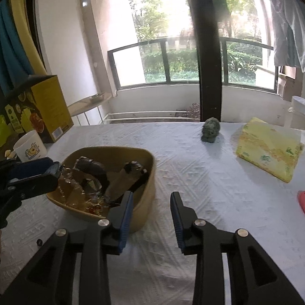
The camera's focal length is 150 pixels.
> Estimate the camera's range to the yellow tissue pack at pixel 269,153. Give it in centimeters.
17.8 cm
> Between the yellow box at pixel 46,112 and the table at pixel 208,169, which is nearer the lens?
The table
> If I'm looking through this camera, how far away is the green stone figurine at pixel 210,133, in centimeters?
26.9 cm
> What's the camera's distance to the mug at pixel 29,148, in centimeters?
30.2 cm
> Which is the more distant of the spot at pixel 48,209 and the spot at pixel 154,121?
The spot at pixel 154,121
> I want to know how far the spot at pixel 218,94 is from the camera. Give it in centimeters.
39.2 cm
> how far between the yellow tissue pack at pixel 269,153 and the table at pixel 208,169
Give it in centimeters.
11.3 cm
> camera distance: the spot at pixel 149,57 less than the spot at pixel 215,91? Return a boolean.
False
